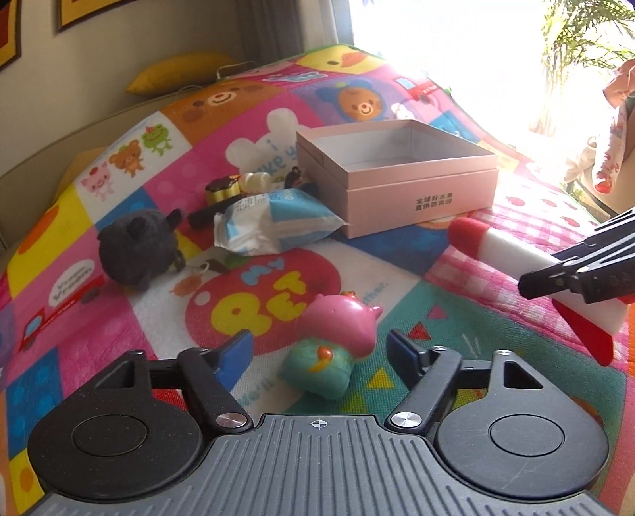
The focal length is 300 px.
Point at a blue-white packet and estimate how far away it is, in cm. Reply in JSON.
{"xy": [274, 222], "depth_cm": 26.5}
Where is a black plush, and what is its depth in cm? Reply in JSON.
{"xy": [137, 246], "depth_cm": 23.0}
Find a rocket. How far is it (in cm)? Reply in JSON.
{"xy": [488, 244], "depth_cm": 19.9}
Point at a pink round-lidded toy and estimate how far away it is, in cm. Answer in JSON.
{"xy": [340, 319], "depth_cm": 15.9}
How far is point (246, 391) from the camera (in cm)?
16.5
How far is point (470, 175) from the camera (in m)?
0.28
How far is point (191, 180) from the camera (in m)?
0.40
